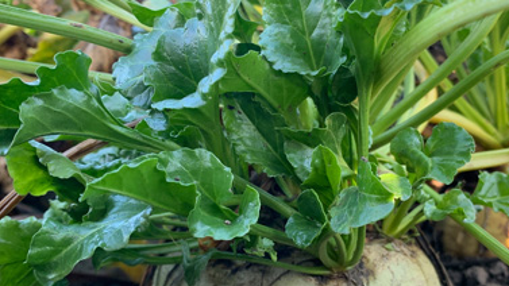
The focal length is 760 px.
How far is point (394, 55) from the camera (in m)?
0.308
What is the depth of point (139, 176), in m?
0.273
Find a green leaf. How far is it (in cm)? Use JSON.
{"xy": [77, 120], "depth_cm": 29.0}
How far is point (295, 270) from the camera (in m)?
0.353
